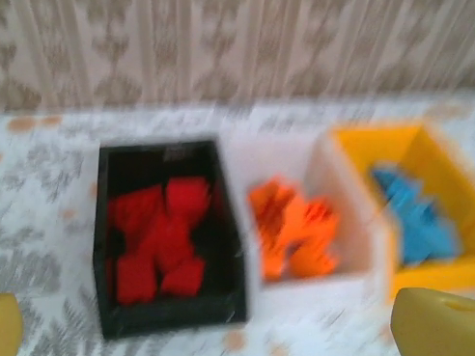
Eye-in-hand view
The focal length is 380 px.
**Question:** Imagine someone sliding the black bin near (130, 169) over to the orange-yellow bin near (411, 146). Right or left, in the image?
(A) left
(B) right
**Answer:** (B) right

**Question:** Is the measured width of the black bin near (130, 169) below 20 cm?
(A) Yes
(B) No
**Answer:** (A) Yes

